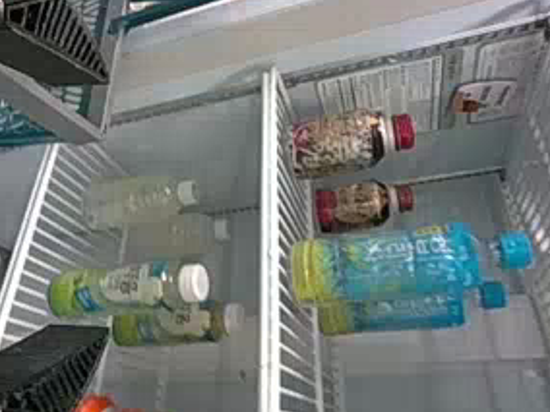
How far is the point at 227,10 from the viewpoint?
1.446 ft

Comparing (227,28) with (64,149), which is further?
(64,149)

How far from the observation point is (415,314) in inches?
18.19

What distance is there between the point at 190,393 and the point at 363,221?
0.379 metres

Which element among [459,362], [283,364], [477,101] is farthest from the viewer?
[459,362]

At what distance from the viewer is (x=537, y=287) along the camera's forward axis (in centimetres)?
57.4

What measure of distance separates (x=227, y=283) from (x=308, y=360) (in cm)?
30.3

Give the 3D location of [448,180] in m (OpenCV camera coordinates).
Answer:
(0.281, -0.041, 0.692)

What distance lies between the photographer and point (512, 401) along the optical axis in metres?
0.547

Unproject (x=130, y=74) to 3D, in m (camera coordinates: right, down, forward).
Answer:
(-0.169, -0.154, 0.484)

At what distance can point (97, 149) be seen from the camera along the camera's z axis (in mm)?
585

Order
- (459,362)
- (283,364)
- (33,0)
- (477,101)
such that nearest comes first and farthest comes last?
(33,0) < (283,364) < (477,101) < (459,362)

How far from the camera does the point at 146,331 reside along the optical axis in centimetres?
54.1

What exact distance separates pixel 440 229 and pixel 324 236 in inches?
9.18

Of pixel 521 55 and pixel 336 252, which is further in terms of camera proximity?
pixel 521 55

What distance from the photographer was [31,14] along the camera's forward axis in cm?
12.4

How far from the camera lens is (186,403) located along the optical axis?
2.114 ft

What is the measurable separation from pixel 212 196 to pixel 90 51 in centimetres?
56.2

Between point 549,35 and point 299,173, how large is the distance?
287mm

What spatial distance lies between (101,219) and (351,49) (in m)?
0.367

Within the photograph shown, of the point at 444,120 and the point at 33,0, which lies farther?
the point at 444,120

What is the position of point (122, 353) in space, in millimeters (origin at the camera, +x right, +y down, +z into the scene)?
(-225, 218, 613)

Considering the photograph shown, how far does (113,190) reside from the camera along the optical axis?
1.762ft
